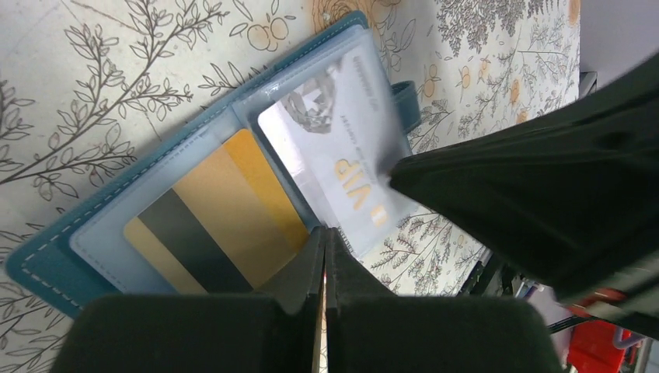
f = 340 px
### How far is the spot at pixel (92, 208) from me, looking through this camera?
about 91 millimetres

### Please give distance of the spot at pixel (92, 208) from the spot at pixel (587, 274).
about 168 millimetres

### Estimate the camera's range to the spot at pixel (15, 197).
about 87 millimetres

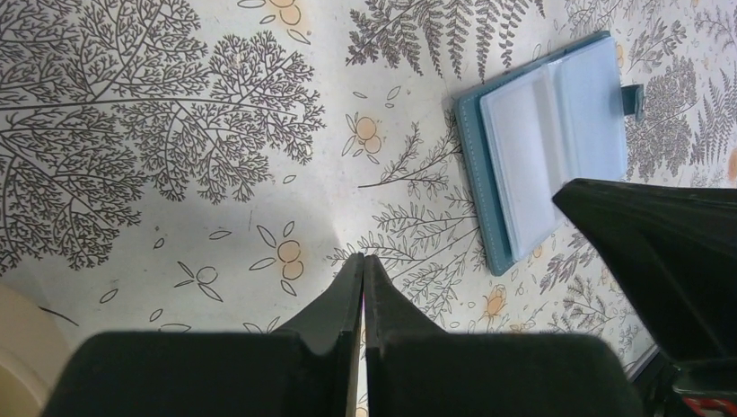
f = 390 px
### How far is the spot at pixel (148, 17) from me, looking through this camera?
about 119 millimetres

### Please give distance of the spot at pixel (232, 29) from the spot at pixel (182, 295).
about 93 millimetres

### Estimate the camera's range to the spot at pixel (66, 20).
about 108 millimetres

